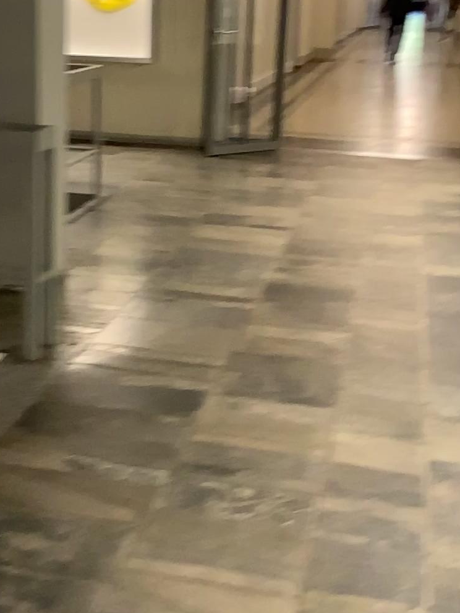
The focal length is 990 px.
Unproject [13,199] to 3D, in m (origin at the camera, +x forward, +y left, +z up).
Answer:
(3.81, 0.85, 0.42)

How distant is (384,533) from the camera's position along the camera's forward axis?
2.78 meters

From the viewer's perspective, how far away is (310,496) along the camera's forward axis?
2.94m

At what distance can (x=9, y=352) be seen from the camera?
379cm

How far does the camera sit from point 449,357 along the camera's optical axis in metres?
4.07

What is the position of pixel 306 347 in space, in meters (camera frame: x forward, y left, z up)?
(4.10, -0.31, -0.17)

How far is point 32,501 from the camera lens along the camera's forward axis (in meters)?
2.83

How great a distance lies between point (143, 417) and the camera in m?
3.40

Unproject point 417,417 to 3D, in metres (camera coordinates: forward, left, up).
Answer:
(3.51, -0.65, -0.38)

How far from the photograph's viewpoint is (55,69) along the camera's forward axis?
176 inches

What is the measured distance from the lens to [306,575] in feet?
8.42

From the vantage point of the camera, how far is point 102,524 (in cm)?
273
